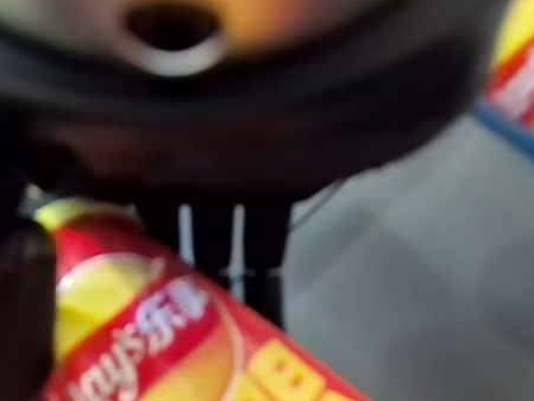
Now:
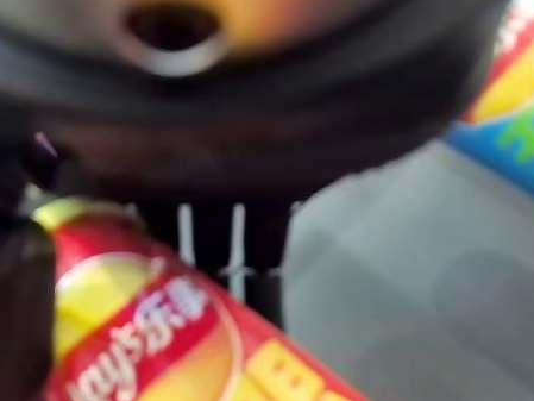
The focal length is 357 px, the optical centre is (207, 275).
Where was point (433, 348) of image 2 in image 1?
[467, 340]
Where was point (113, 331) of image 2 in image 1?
moved
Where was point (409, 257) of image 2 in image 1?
[452, 249]
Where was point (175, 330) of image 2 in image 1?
moved
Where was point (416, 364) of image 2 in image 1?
[448, 355]
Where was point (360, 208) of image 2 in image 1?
[406, 197]
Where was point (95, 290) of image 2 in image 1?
moved
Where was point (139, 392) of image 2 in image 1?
moved
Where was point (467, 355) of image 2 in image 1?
[501, 349]
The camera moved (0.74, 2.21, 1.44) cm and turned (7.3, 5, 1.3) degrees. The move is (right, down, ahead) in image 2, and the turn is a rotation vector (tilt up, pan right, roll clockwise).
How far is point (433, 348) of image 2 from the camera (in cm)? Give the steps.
In image 1: (467, 340)
Lens distortion: small
Corrected for the turn = (467, 340) rotated by (-7.3, -5, -1.3) degrees = (431, 378)
Disparity in y = 378 − 348 = 30 px
Pixels from centre = 378 − 275 = 103 px
Depth = (focal length × move down − pixels from centre × move ahead) / disparity = (357 × 2.21 − 103 × 1.44) / 30 = (788.97 − 148.32) / 30 = 640.65 / 30 = 21.4 cm
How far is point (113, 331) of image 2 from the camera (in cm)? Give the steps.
In image 1: it moved, so can't triangulate
Estimated depth ≈ 7.3 cm
